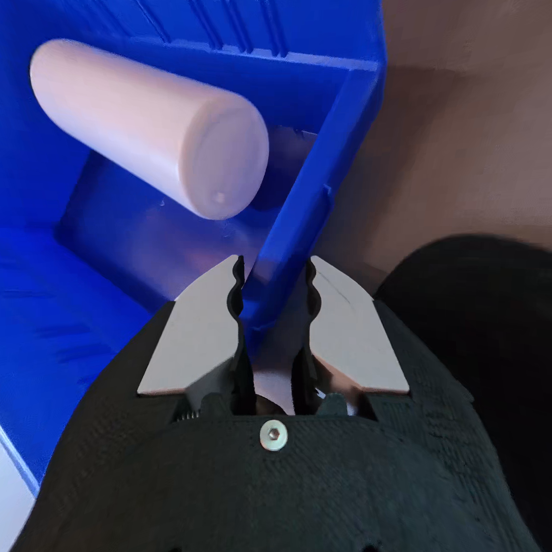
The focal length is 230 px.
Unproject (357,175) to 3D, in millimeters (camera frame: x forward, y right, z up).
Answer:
(155, 54, 67)

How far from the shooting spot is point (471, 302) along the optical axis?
0.110 m

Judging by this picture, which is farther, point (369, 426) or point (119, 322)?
point (119, 322)

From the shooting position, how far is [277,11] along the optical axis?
0.111m

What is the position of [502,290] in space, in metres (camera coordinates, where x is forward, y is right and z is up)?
(0.106, 0.104, -0.007)

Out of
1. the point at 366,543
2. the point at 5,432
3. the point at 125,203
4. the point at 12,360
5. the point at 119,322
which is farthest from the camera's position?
the point at 125,203

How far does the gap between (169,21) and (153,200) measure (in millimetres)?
124

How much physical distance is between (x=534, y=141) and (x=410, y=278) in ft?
0.330

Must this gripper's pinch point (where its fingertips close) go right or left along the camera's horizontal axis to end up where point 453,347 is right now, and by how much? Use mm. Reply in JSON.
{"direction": "right", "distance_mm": 85}

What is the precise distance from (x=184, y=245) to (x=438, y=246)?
0.593 ft

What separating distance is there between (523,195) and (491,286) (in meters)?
0.059

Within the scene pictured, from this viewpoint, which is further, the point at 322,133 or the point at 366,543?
the point at 322,133

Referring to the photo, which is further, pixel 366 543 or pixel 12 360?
pixel 12 360

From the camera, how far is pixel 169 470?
44mm

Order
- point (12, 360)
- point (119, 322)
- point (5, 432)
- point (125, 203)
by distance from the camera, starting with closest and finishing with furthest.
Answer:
point (5, 432) → point (12, 360) → point (119, 322) → point (125, 203)

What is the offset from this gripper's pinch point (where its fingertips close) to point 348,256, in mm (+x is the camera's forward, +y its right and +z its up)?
(7, 48, 3)

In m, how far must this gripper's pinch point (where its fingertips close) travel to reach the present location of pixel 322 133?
0.072

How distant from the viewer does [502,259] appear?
4.31 inches

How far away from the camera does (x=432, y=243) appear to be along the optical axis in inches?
4.89

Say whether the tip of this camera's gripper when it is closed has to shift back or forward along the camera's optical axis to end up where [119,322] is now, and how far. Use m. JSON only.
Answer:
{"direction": "forward", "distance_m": 0.036}

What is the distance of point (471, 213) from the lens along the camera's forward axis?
0.131 m

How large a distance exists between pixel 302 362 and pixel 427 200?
12.5 centimetres

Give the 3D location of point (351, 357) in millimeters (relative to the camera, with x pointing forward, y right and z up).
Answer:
(70, 23, -25)

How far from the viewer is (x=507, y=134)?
5.11 inches

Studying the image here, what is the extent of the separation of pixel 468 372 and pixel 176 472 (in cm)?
12.5

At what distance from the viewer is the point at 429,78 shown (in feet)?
0.484

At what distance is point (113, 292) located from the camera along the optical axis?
0.685 feet
